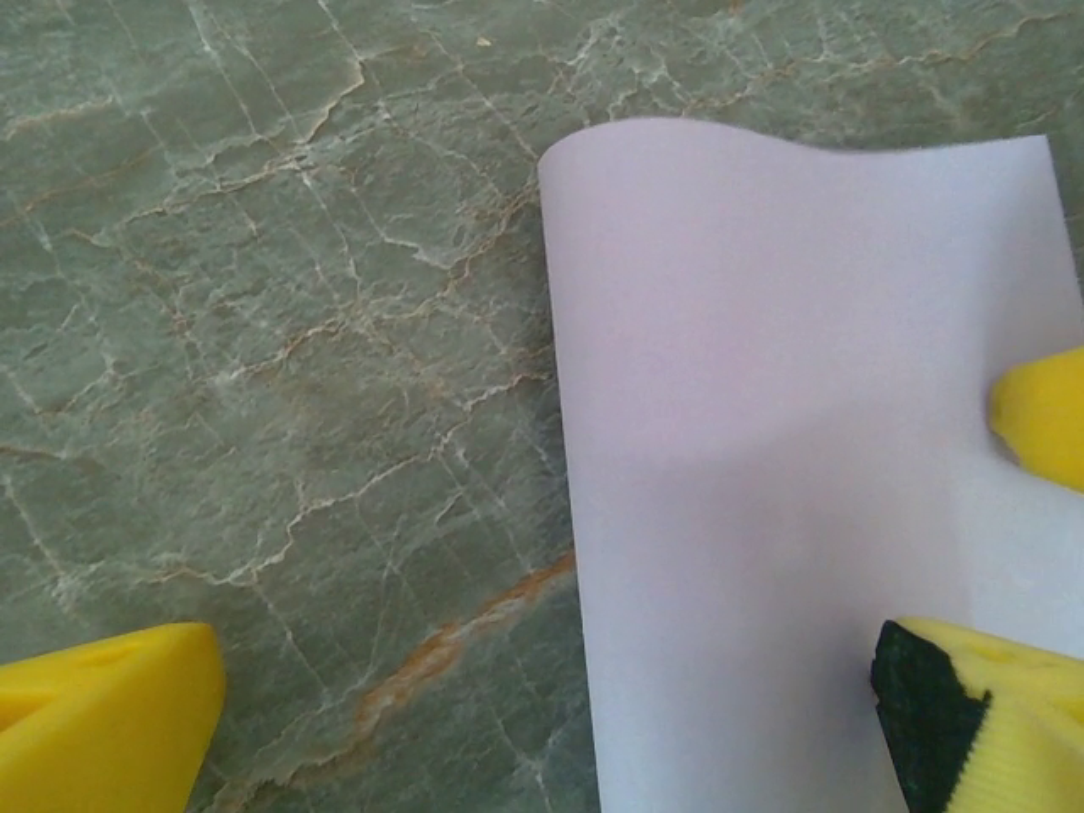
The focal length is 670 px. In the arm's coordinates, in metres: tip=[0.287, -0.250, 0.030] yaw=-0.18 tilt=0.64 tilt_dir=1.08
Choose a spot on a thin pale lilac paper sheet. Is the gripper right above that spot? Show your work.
Thin pale lilac paper sheet: at (788, 320)
Spot straight below the gripper: (518, 630)
Gap right in the picture ~ 0.042 m
Gap up in the picture ~ 0.050 m
Picture right, in the arm's axes = (cos(yaw), sin(yaw)) = (cos(-0.18), sin(-0.18)) = (0.984, -0.179)
Picture up, in the arm's axes = (-sin(yaw), cos(yaw)) = (0.179, 0.984)
Move = gap right * picture right + gap up * picture up = 0.042 * (0.984, -0.179) + 0.050 * (0.179, 0.984) = (0.050, 0.042) m
Target = tip + move = (0.287, -0.250) + (0.050, 0.042) = (0.337, -0.208) m
Distance to move = sqrt(0.050**2 + 0.042**2) = 0.065 m
Lined up (within 0.02 m)? 0.065 >= 0.02, so no
